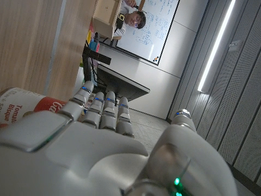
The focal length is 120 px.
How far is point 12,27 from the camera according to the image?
176 millimetres

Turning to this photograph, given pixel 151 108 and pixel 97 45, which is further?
pixel 151 108

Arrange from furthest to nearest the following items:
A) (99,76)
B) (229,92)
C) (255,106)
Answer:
(229,92) > (255,106) > (99,76)

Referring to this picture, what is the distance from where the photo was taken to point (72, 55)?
1.423ft

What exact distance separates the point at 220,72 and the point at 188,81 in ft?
1.90

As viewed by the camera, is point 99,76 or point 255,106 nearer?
point 99,76

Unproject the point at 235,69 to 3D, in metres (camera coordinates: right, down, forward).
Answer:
(1.262, -0.310, 1.432)

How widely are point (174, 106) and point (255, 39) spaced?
4.599ft

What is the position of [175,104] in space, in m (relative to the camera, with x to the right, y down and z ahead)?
(0.893, 0.128, 2.369)

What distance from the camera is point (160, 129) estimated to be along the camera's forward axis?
5.877ft

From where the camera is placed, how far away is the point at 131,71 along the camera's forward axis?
88.72 inches

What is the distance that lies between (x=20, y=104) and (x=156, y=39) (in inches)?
83.07

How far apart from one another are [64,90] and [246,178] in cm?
158.0

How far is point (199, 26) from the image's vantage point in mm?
2317

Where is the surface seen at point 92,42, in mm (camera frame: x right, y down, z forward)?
(-262, -348, 839)

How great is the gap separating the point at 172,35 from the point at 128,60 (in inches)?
36.68

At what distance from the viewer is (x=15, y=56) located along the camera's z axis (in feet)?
0.64

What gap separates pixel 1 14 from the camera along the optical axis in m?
0.16

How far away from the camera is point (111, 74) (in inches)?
29.66

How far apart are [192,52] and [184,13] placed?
0.67 meters

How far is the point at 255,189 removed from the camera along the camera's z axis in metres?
0.97

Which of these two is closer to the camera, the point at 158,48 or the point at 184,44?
the point at 158,48

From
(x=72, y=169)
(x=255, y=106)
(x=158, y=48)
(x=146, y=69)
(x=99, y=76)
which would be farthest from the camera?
(x=146, y=69)
